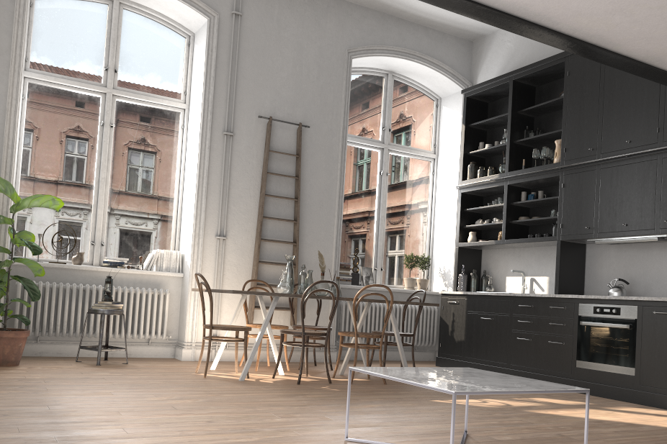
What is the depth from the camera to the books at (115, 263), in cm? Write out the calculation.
Edge pixels: (103, 262), (124, 264)
True size across the line of sight ≈ 23.3 cm
Apparent size = √((124 - 103)² + (264 - 262)²) = 21 px
Focal length ≈ 640 px
Depth = focal length · true size / apparent size = 640 · 23.3 / 21 = 710.1 cm
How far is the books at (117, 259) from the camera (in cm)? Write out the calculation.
Edge pixels: (103, 260), (128, 260)
True size across the line of sight ≈ 27.4 cm
Apparent size = 128 - 103 = 25 px
Depth = focal length · true size / apparent size = 640 · 27.4 / 25 = 701.4 cm
